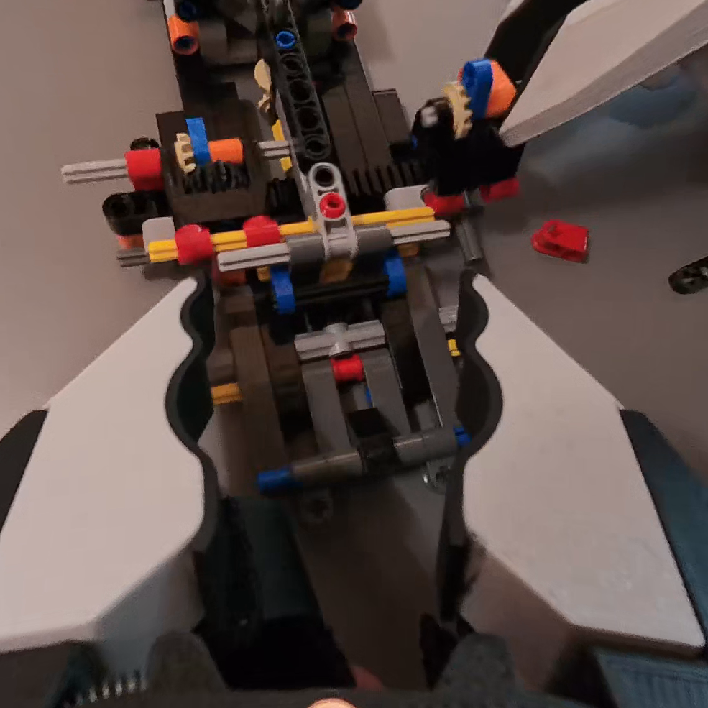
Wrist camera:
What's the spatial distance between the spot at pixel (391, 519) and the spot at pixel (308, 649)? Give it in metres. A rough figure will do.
0.04 meters

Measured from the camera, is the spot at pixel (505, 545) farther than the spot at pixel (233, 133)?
Nope

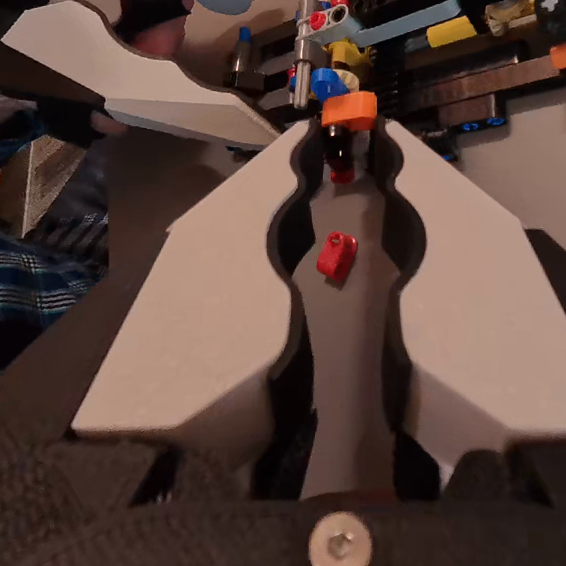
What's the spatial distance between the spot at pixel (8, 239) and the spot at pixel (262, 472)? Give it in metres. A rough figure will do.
0.17 meters

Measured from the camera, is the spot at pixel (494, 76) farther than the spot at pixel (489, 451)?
Yep

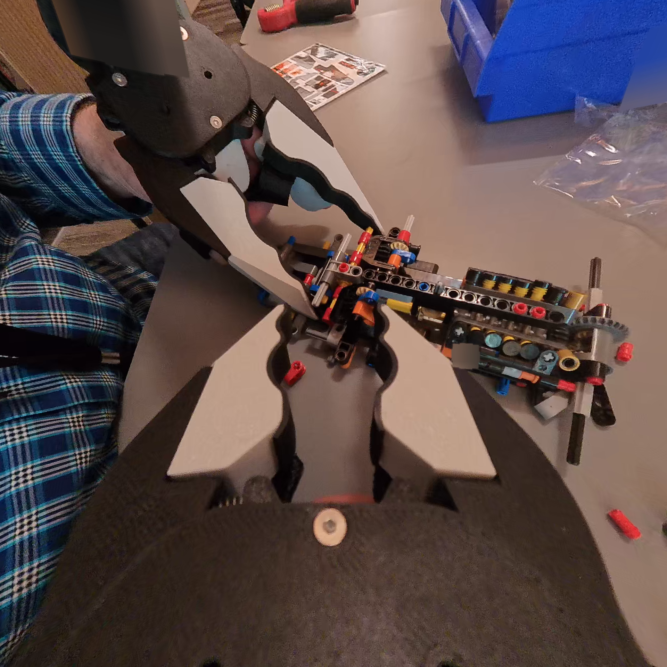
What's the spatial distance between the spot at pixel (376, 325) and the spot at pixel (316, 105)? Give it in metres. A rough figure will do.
0.33 meters

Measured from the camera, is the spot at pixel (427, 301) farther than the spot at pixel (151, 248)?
Nope

